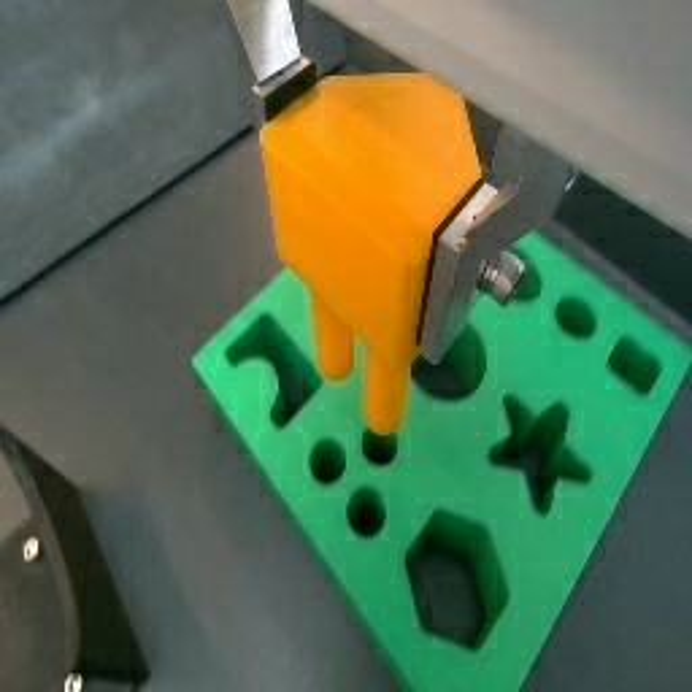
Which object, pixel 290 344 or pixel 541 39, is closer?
pixel 541 39

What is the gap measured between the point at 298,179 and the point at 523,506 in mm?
183

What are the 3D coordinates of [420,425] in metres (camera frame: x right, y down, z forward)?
(0.049, 0.036, 0.251)

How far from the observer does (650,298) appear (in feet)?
1.122

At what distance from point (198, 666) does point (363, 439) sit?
5.54 inches

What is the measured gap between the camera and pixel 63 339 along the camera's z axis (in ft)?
1.172

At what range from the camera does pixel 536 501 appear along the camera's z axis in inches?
10.69

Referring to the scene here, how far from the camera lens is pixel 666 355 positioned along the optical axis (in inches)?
10.36

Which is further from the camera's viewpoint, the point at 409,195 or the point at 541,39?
the point at 409,195

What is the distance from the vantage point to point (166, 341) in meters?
0.351

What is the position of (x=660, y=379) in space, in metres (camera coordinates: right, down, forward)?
(0.198, 0.016, 0.256)

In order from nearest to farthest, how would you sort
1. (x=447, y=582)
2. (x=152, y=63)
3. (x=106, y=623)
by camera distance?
(x=106, y=623) < (x=447, y=582) < (x=152, y=63)

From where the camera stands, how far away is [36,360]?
0.350m

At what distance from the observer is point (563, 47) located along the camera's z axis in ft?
0.212

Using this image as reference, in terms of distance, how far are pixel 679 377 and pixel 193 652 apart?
32.2 cm

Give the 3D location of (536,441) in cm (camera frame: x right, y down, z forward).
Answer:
(13.3, 4.9, 28.2)

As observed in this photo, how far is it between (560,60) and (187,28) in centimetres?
46.3

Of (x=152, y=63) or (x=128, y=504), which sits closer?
(x=128, y=504)

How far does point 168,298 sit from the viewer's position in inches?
14.57

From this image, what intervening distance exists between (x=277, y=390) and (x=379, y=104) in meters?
0.161

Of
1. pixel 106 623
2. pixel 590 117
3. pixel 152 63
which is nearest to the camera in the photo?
pixel 590 117

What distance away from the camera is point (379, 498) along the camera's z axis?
9.44 inches

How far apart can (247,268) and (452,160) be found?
0.931 feet
